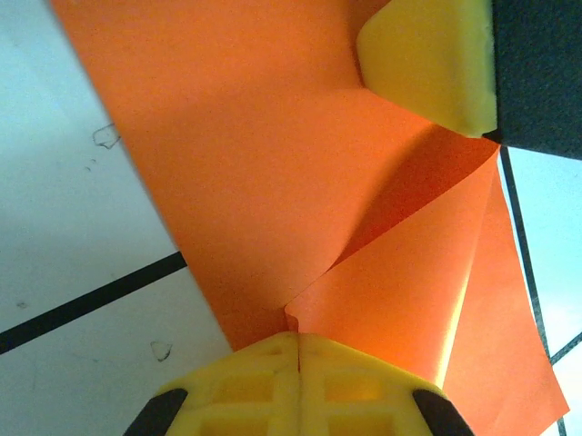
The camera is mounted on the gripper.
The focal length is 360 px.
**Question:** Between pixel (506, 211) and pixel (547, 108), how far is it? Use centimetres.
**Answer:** It's about 7.0 cm.

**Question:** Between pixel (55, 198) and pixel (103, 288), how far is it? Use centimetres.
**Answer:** It's about 2.1 cm.

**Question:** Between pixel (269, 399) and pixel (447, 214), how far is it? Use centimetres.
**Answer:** It's about 7.5 cm.

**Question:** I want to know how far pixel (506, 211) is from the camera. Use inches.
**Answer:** Maybe 4.8 in.

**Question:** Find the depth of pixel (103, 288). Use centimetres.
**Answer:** Looks like 7.6 cm.

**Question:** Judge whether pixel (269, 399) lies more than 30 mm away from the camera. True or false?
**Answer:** True

